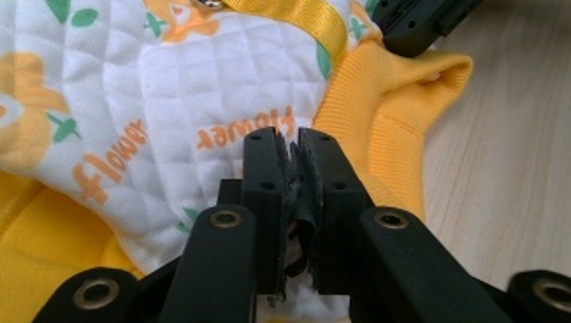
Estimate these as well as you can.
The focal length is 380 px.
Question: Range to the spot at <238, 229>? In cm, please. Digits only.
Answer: 6.7

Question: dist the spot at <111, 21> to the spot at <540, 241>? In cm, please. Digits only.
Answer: 16.9

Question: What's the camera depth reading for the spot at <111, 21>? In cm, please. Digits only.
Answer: 9.6

